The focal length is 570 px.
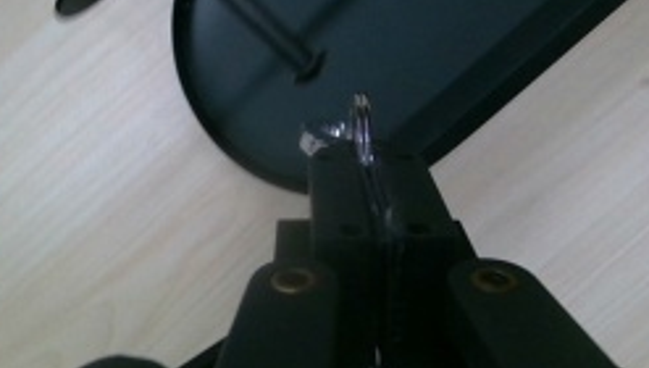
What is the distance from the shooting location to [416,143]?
0.298m

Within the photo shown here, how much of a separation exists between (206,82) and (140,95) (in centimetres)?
3.4

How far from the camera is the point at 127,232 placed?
0.977 feet

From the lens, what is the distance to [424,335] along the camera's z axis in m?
0.084

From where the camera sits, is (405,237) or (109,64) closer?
(405,237)

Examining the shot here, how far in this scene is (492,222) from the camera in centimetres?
31.2

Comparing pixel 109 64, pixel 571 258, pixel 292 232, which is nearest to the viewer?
pixel 292 232

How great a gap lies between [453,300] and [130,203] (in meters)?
0.252

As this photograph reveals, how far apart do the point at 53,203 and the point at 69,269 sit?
36mm

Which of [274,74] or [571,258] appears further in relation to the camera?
[571,258]

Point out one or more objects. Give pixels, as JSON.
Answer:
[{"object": "key ring", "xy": [361, 127]}]

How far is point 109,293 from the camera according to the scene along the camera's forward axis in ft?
0.999

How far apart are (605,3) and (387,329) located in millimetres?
270

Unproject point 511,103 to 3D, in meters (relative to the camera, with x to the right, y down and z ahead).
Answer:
(0.097, -0.042, 0.298)

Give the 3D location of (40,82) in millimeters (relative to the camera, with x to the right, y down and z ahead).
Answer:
(-142, -51, 278)

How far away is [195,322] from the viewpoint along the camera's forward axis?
12.27 inches

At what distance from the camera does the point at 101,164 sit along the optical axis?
0.289m

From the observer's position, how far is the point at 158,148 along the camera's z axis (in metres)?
0.289
